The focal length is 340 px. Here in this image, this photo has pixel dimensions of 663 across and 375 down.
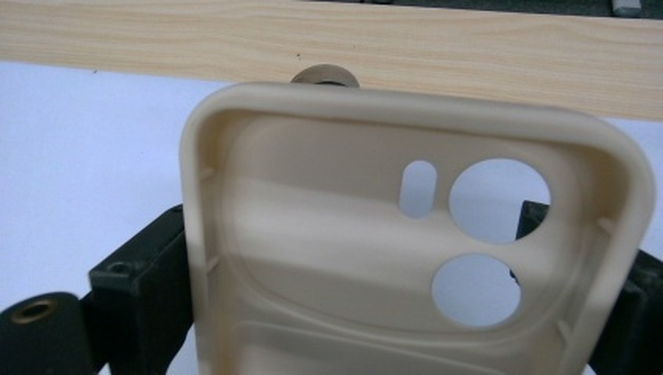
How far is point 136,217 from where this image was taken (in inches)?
7.16

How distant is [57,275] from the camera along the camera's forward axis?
175 millimetres

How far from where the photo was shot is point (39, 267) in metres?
0.178

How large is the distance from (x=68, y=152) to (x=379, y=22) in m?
0.212

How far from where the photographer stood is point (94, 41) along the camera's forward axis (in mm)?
242

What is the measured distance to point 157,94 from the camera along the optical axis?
210 mm

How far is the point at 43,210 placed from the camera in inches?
7.45

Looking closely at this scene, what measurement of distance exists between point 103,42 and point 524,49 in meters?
0.286

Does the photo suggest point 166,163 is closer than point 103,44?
Yes

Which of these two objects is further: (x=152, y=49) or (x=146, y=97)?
(x=152, y=49)

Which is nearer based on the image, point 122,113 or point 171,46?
point 122,113

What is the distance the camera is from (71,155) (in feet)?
0.657

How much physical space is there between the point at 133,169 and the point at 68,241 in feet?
0.164

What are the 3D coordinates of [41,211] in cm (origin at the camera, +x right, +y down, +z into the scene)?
(-16.2, 1.4, 18.9)

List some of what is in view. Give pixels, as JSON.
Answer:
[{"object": "beige phone case", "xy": [407, 241]}]

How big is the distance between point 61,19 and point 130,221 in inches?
7.82

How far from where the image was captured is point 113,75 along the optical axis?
219 mm

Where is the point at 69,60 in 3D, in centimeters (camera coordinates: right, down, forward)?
(-17.8, -8.7, 23.0)
